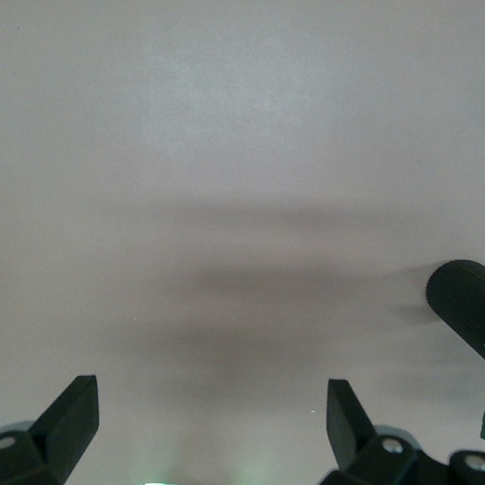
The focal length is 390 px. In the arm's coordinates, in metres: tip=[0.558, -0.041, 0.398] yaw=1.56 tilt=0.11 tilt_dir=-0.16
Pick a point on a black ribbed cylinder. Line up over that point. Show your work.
Black ribbed cylinder: pixel (483, 305)
Spot straight below the gripper: (236, 221)
Gap right in the picture ≈ 0.291 m
Gap up in the picture ≈ -0.081 m
Picture right, in the arm's axes = (cos(yaw), sin(yaw)) = (cos(1.56), sin(1.56)) = (0.011, 1.000)
Picture up, in the arm's axes = (-sin(yaw), cos(yaw)) = (-1.000, 0.011)
Move = gap right * picture right + gap up * picture up = 0.291 * (0.011, 1.000) + (-0.081) * (-1.000, 0.011) = (0.084, 0.290) m
Goal = tip + move = (0.558, -0.041) + (0.084, 0.290) = (0.642, 0.249) m
Length of the move = sqrt(0.084^2 + 0.290^2) = 0.302 m
Lined up to begin with (within 0.02 m)? 0.302 >= 0.02, so no
